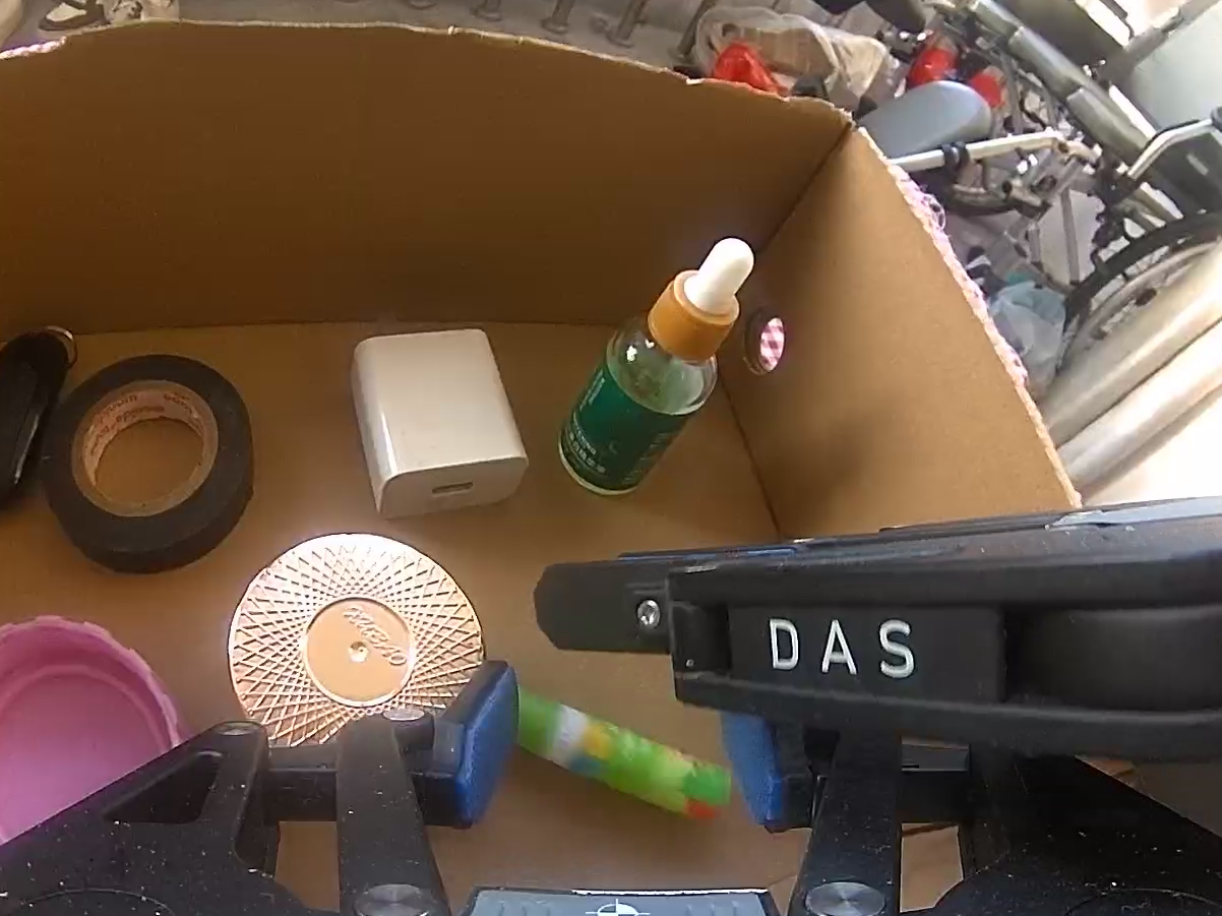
Q1. Is the horizontal gap from the pink round ridged plastic lid seen at [50, 707] to the left edge bigger than half the image width?
A1. no

Q2. Moving straight at a fixed speed, which of the small white rectangular plastic block seen at [428, 394] or the pink round ridged plastic lid seen at [50, 707] would take the camera fewer seconds to touch?
A2. the pink round ridged plastic lid

Q3. After rotating the image a quarter turn to the left, would the small white rectangular plastic block seen at [428, 394] sit below or above the pink round ridged plastic lid seen at [50, 707]?
A3. above

Q4. If a radar at the camera scanned the scene, which of the pink round ridged plastic lid seen at [50, 707] or the small white rectangular plastic block seen at [428, 394] would give the shorter echo delay?
A4. the pink round ridged plastic lid

Q5. In pixel coordinates where y counts downward from the top row, which of the pink round ridged plastic lid seen at [50, 707] or the small white rectangular plastic block seen at [428, 394] has the larger y value?
A5. the pink round ridged plastic lid

